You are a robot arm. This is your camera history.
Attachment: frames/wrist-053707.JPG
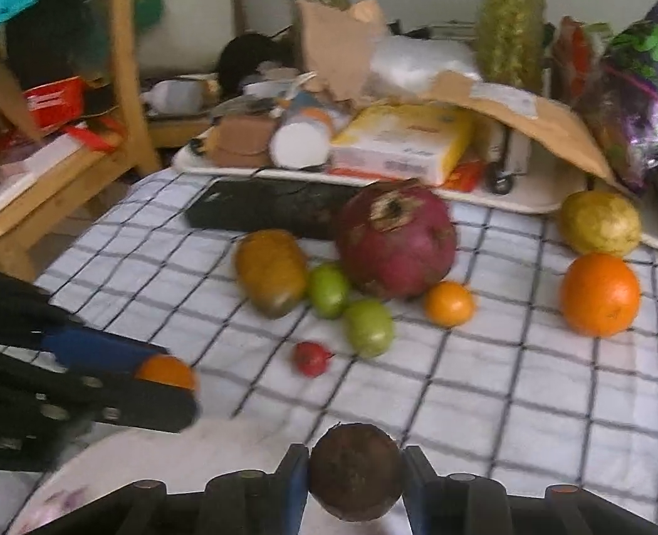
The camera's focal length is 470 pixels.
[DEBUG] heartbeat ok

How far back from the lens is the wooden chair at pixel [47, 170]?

71 cm

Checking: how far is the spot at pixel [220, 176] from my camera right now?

48 cm

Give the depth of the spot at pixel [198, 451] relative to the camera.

21 cm

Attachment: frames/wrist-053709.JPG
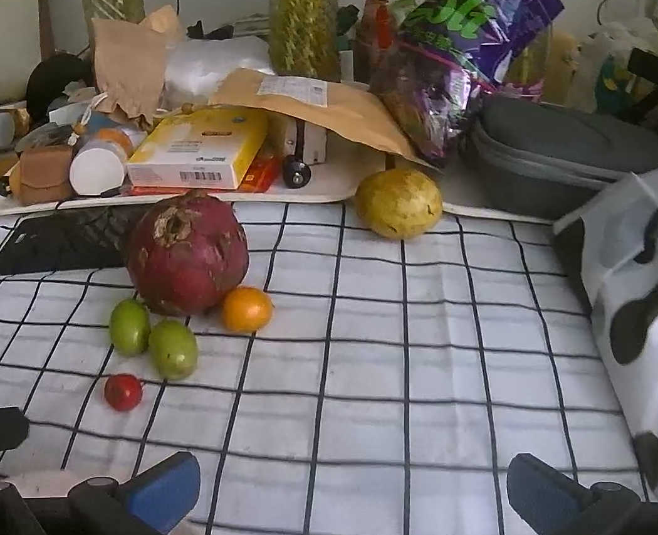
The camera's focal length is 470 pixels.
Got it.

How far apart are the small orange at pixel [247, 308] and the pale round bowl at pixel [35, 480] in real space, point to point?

16 cm

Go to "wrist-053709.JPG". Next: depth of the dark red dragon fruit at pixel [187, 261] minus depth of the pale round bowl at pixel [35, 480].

8 cm

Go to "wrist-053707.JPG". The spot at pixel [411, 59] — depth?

48 cm

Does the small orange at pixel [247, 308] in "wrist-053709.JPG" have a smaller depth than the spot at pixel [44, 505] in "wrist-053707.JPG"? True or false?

False

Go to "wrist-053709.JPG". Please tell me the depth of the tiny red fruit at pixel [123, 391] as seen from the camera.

24 cm

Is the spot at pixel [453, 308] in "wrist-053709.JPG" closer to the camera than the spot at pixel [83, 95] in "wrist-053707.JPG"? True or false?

True

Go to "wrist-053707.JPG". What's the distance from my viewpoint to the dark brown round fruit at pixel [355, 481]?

12 cm

